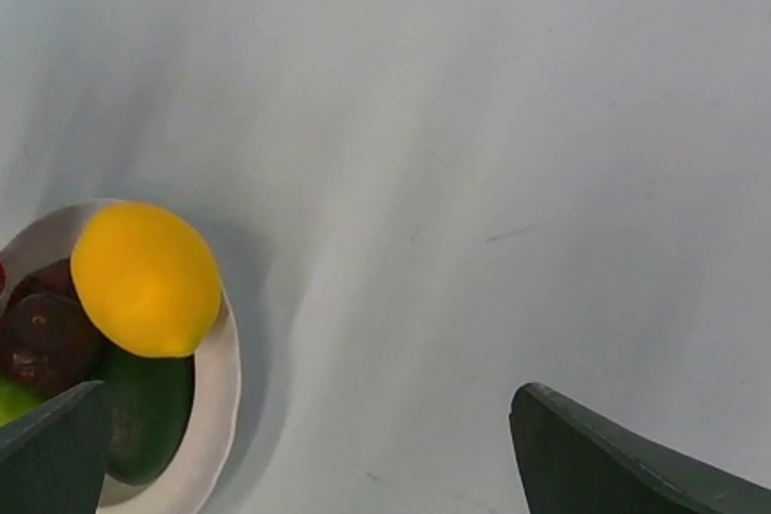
Query: Is the plate at [215, 403] on the left or right of the gripper as seen in the photo?
A: right B: left
Result: B
Query: How far forward must the end effector still travel before its fingertips come level with the plate at [215, 403]?
A: 0.112m B: 0.078m C: 0.054m
Result: A
